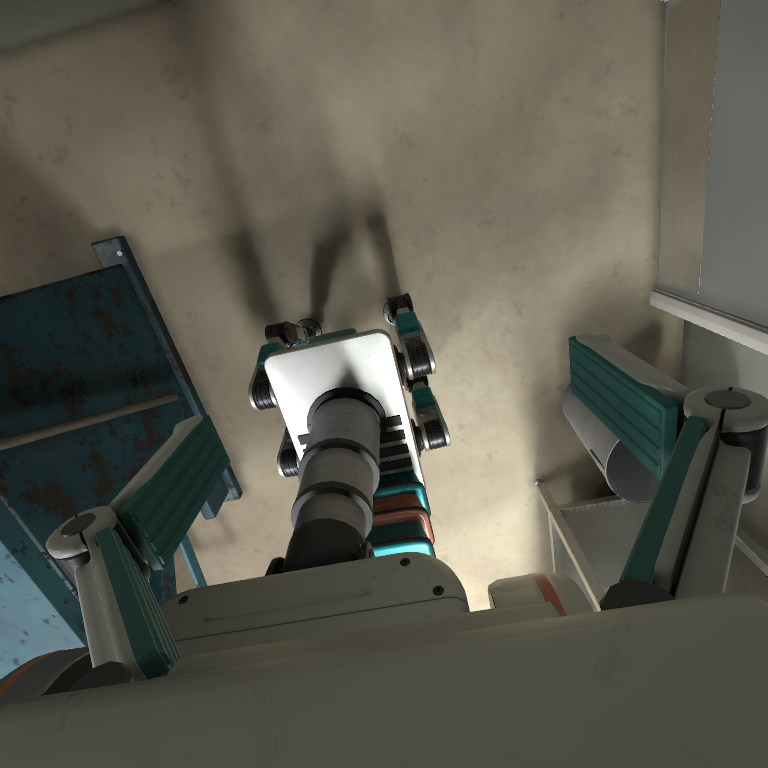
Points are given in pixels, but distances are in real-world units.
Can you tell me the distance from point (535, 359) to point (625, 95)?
2.729 feet

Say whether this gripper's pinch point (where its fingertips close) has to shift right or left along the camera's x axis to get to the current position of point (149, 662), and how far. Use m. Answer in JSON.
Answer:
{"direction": "left", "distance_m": 0.044}

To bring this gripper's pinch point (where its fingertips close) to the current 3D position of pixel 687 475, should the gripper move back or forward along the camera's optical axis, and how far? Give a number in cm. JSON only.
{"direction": "back", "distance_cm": 8.7}

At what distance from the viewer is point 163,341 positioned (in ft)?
4.904

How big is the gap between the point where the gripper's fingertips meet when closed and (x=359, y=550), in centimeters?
50.0

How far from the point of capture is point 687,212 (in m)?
1.223

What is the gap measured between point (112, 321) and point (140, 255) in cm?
27.6

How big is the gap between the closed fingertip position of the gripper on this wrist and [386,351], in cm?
79.9

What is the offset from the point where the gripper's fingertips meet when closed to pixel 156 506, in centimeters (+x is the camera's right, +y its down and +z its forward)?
(-7.3, 3.1, -3.9)

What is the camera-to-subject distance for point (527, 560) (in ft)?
6.531

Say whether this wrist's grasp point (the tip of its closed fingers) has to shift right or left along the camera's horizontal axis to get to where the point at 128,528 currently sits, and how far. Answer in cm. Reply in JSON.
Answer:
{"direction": "left", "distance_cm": 7.6}

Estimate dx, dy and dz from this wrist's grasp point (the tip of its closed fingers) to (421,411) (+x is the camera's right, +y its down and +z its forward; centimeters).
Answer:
(10.4, 7.0, 102.1)

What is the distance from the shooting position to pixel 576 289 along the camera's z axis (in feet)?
4.802

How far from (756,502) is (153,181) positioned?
2149mm

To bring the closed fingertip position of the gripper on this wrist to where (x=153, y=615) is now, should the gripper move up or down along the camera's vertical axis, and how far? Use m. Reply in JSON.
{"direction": "down", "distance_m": 0.044}

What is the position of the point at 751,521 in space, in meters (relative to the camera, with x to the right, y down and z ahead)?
(1.198, 0.448, 1.383)

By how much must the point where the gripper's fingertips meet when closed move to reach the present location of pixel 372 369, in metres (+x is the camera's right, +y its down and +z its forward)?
(-0.028, -0.041, 0.814)

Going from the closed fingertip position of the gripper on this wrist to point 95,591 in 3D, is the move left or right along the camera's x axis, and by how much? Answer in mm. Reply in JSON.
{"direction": "left", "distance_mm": 72}

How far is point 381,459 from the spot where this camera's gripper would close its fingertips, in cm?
93.6

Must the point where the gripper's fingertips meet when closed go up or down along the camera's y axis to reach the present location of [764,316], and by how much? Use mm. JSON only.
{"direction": "up", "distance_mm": 172}
